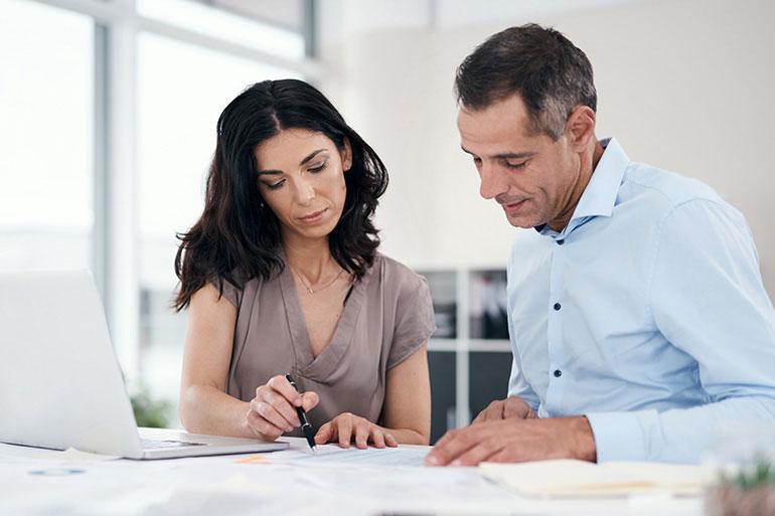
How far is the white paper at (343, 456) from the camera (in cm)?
169.1
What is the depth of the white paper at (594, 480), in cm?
122.0
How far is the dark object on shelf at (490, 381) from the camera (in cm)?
573.8
